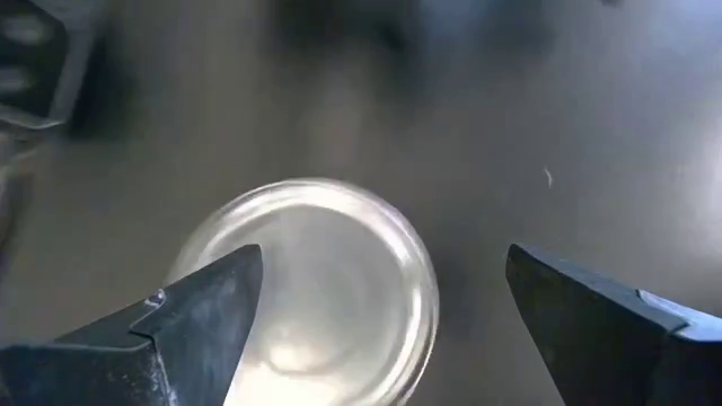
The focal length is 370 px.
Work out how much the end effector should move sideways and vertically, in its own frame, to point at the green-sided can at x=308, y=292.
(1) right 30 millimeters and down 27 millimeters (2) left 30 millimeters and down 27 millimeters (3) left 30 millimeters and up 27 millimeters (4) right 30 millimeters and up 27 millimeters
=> (2)
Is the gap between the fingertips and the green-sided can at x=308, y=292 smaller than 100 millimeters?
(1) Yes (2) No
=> (1)
